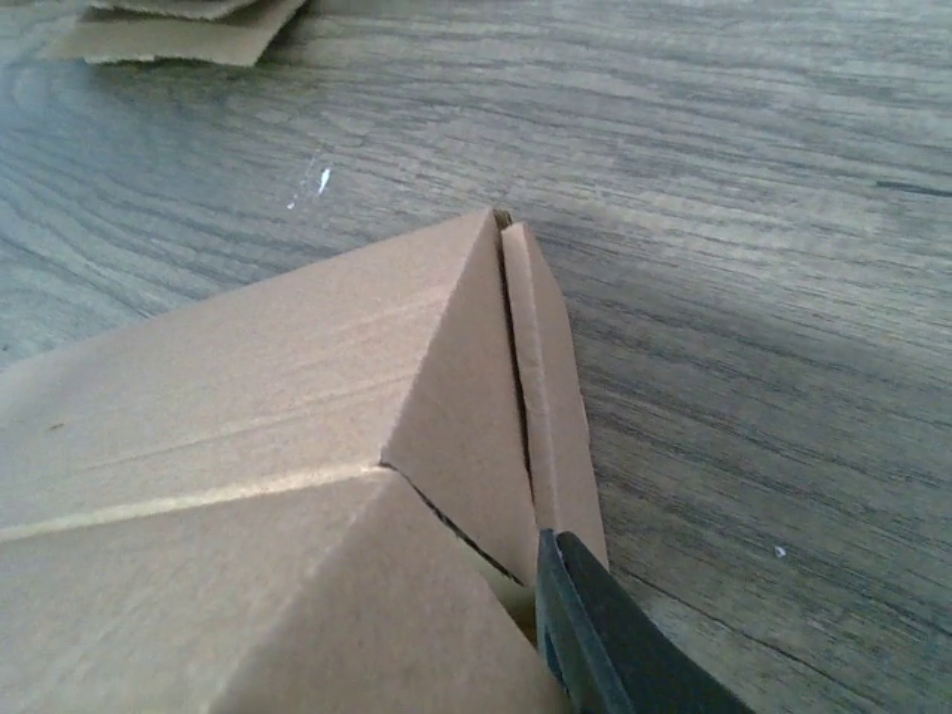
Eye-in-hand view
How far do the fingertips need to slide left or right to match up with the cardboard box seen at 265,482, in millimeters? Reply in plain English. The sideways correction needed to align the end effector with the cardboard box seen at 265,482 is 26 mm left.
